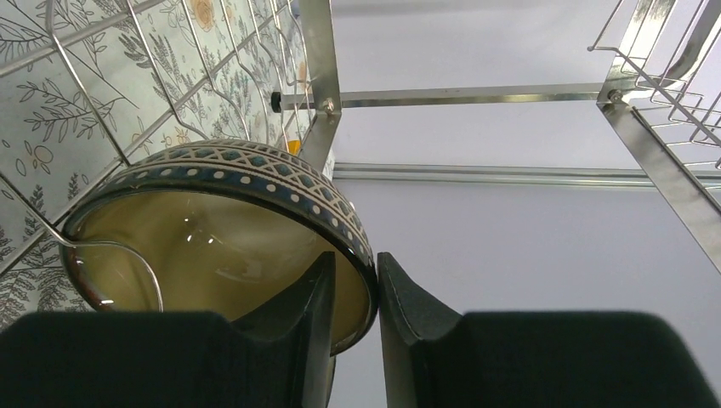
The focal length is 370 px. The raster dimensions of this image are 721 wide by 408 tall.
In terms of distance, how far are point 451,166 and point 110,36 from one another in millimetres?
648

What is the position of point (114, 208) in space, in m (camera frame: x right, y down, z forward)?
(-0.086, 0.000, 0.126)

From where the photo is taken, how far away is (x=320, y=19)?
0.330 m

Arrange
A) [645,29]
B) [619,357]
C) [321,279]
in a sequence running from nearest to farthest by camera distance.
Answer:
[619,357]
[321,279]
[645,29]

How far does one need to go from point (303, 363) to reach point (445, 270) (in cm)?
64.6

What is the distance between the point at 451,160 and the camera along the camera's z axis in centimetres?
73.7

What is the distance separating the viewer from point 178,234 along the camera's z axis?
0.528ft

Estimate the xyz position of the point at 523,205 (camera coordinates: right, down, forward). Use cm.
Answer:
(32.1, -0.6, 72.7)

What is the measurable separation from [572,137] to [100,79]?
27.17 inches

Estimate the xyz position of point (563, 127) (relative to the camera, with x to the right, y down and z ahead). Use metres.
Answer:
(0.347, -0.138, 0.626)

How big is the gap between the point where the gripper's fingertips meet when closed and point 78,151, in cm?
14.1

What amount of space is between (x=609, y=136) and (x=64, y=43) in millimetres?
749

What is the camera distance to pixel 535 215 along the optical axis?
0.715 metres

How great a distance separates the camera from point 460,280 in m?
0.675

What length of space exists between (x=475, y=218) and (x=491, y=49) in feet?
1.095

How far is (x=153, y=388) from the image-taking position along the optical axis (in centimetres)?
3.0

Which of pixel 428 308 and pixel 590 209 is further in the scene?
pixel 590 209

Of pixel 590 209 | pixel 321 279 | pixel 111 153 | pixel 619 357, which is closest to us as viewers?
pixel 619 357

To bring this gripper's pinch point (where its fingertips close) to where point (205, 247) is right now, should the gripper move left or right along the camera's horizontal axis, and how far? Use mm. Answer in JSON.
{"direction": "left", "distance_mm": 71}

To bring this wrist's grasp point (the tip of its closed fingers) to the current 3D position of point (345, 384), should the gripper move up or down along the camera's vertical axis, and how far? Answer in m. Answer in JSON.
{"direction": "down", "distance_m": 0.281}

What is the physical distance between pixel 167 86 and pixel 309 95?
0.185m

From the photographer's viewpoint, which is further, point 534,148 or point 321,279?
point 534,148

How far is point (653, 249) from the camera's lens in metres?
0.660

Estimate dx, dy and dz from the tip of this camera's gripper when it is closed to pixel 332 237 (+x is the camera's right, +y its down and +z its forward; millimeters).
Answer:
(-7, -10, -38)

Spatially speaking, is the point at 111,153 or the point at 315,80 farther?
the point at 315,80

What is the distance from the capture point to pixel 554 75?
1.710 ft

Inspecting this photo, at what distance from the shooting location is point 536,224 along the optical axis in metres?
0.707
